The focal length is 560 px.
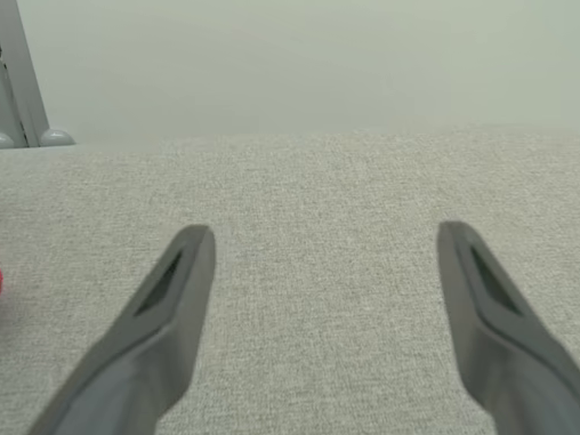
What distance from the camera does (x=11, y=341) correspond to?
0.766 ft

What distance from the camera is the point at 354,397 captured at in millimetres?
213

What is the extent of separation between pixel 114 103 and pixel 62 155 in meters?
0.337

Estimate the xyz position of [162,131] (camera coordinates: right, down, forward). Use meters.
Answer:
(-0.162, -0.110, 0.723)

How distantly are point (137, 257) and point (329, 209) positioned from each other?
0.354 ft

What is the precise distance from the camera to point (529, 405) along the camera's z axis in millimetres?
72

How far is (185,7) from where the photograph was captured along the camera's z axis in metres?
0.643

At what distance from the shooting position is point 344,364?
0.742ft

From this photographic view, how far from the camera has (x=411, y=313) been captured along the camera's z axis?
0.251m

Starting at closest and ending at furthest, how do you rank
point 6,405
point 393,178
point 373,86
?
point 6,405, point 393,178, point 373,86

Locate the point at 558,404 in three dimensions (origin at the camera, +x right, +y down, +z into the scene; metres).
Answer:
(0.034, 0.023, 0.070)

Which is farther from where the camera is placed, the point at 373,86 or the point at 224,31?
the point at 373,86

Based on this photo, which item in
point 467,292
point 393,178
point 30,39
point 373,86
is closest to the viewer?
point 467,292

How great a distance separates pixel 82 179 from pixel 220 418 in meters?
0.200

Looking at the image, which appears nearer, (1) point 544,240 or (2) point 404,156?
(1) point 544,240

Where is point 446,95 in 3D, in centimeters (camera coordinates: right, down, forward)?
(21.2, -16.4, 74.6)

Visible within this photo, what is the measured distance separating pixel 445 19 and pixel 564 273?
0.499 metres

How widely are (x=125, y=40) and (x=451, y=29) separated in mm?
400

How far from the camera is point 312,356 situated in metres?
0.230

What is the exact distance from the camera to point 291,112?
734 mm

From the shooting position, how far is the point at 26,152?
393 mm

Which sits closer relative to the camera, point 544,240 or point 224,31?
point 544,240

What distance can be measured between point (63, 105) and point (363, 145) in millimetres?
452
